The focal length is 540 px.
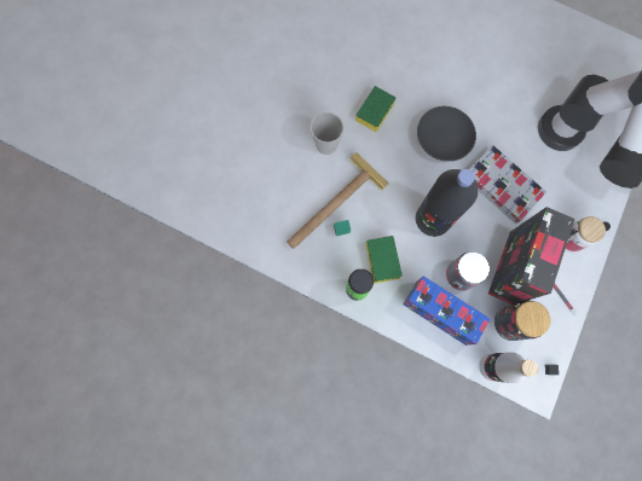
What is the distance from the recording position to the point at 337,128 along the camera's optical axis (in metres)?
1.282

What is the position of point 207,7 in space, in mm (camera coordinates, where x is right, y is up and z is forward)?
(-299, 617, 1420)

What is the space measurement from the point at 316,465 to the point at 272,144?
125.1 centimetres

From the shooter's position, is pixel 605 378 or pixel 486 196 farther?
pixel 605 378

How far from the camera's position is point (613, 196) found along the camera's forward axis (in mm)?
1310

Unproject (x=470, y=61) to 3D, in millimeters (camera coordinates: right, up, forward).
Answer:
(399, 476, 1390)

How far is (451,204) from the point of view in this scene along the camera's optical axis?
1.052 m

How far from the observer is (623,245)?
7.188 feet

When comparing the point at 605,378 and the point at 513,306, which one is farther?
the point at 605,378

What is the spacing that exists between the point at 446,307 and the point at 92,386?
1.482m

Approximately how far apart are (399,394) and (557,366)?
0.946m

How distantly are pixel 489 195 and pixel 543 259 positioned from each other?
279 mm

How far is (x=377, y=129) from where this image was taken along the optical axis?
134.1 centimetres

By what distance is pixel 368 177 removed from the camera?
4.258 feet

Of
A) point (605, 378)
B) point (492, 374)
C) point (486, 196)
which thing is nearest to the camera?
point (492, 374)

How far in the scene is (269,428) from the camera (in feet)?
6.716

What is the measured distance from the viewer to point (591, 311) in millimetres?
2134

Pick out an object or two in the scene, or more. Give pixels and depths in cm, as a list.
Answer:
- box (446,312): 115.8 cm
- jar (585,233): 116.9 cm
- hammer (340,197): 128.2 cm
- sponge (383,259): 123.6 cm
